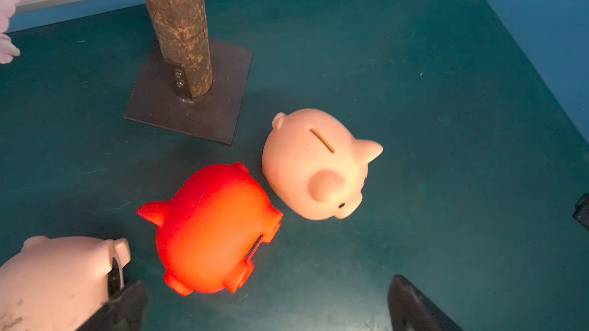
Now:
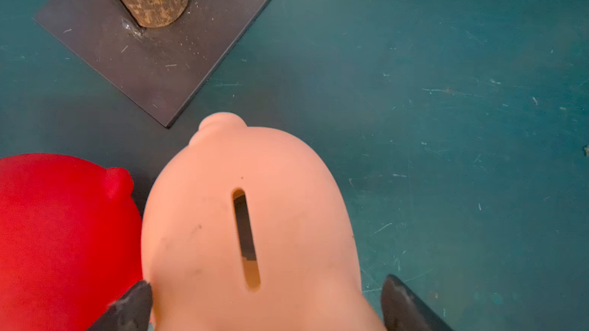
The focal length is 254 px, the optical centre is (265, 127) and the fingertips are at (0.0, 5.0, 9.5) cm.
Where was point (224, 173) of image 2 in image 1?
[302, 126]
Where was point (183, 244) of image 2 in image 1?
[304, 153]
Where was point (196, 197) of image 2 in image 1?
[296, 136]
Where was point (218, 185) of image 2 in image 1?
[300, 130]
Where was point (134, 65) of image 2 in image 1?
[198, 119]
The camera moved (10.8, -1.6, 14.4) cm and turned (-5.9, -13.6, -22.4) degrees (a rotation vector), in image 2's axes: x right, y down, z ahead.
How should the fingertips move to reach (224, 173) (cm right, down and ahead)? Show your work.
In image 1: (302, 126)
Lens distortion: small
With the camera's turn undone = (302, 126) rotated by (5.9, 13.6, 22.4) degrees = (368, 127)
Disparity in x = 368 - 224 = 144 px
Pixels from centre = 368 - 265 = 103 px
Depth = (focal length * move right - pixels from centre * move ahead) / disparity = (254 * 10.8 - 103 * 14.4) / 144 = (2743.2 - 1483.2) / 144 = 1260 / 144 = 8.8 cm
Right of the camera = (x - centre x) * depth / focal length = (224 - 265) * 8.8 / 254 = -1.4 cm
Down from the camera = (y - centre y) * depth / focal length = (173 - 127) * 8.8 / 254 = 1.6 cm
From the fingertips = (right, down, depth) - fingertips = (-1.4, 1.6, 8.8) - (0.0, 5.0, 9.5) = (-1.4, -3.4, -0.7) cm
Between the fingers? no
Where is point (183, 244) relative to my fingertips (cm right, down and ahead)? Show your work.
In image 1: (304, 153)
Lens distortion: small
With the camera's turn undone = (304, 153) rotated by (5.9, 13.6, 22.4) degrees = (358, 154)
Disparity in x = 358 - 183 = 175 px
Pixels from centre = 358 - 265 = 93 px
Depth = (focal length * move right - pixels from centre * move ahead) / disparity = (254 * 10.8 - 93 * 14.4) / 175 = (2743.2 - 1339.2) / 175 = 1404 / 175 = 8.0 cm
Right of the camera ~ -2.6 cm
Down from the camera ~ 3.5 cm
From the fingertips = (right, down, depth) - fingertips = (-2.6, 3.5, 8.0) - (0.0, 5.0, 9.5) = (-2.6, -1.5, -1.5) cm
Between the fingers? no
